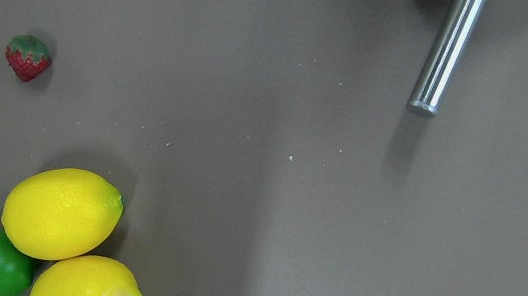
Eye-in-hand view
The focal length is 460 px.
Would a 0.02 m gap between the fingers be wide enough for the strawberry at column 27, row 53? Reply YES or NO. NO
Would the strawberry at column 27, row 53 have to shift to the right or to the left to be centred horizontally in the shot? right
